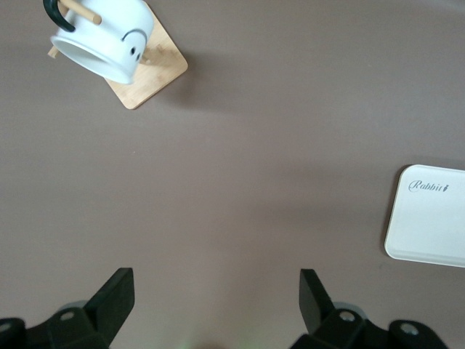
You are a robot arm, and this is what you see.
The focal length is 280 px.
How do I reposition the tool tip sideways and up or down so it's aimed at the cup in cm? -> Translate 12.8 cm to the left and 19.1 cm up.
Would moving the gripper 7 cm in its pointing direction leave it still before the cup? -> Yes.
